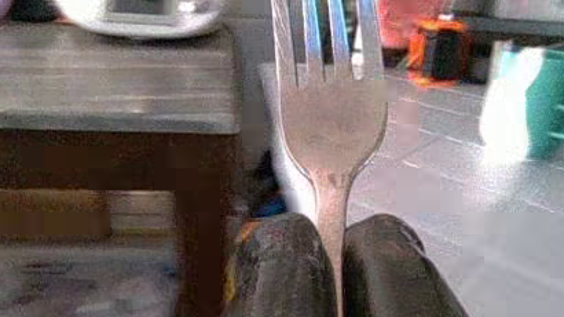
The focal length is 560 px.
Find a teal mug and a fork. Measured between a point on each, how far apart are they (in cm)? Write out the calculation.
Teal mug: at (541, 99), depth ≈ 46.2 cm
Fork: at (333, 110), depth ≈ 11.8 cm
Difference in the image plane ≈ 22.0 cm
Depth difference = 46.2 - 11.8 = 34.4 cm
Distance = sqrt(difference in the image plane^2 + depth difference^2) = sqrt(22.0^2 + 34.4^2) = 40.8 cm
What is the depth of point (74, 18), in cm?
86.9
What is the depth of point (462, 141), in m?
0.54
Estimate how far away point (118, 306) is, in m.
1.01
